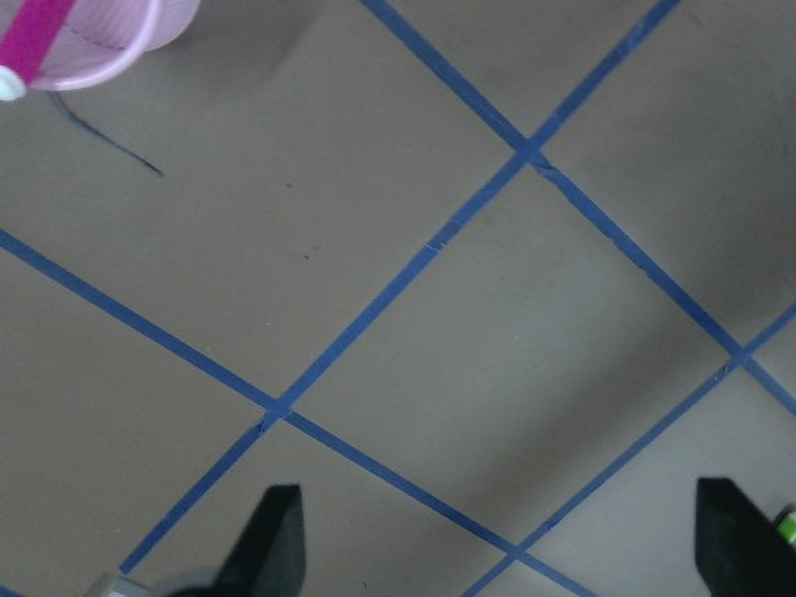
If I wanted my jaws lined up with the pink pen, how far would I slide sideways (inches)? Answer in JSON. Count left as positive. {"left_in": 6.7}
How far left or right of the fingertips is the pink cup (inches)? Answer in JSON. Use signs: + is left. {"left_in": 7.1}
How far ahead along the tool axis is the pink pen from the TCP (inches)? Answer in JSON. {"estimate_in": 3.9}
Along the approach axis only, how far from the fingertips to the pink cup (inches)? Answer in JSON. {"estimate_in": 7.2}
